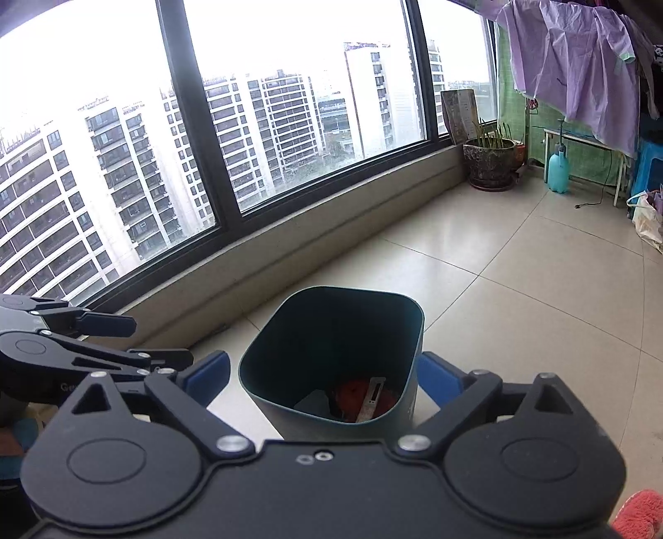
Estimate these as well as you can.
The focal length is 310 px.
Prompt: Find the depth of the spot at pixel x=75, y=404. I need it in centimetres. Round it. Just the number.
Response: 6

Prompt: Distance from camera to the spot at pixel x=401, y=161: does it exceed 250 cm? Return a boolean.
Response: False

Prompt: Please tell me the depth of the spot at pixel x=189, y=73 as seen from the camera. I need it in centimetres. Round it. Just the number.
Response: 71

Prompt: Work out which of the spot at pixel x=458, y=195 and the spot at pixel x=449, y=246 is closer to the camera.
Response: spot at pixel x=449, y=246

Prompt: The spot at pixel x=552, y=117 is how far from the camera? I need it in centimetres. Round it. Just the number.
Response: 125

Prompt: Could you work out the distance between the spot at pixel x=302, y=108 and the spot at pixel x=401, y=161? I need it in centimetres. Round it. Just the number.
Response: 54

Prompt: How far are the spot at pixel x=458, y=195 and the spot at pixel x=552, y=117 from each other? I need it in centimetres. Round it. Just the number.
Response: 87

